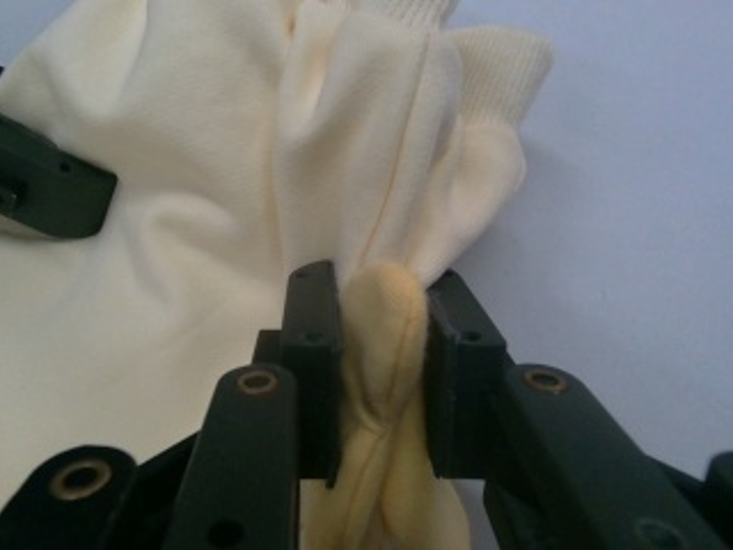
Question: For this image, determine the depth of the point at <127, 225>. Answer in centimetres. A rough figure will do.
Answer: about 11 centimetres

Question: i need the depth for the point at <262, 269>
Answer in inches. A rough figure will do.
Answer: about 4 inches

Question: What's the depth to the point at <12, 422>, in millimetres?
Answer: about 105 millimetres

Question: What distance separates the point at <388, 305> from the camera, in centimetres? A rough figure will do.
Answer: about 8 centimetres

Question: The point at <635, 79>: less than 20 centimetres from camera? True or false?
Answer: true

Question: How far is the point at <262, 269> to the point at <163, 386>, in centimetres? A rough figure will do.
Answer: about 3 centimetres

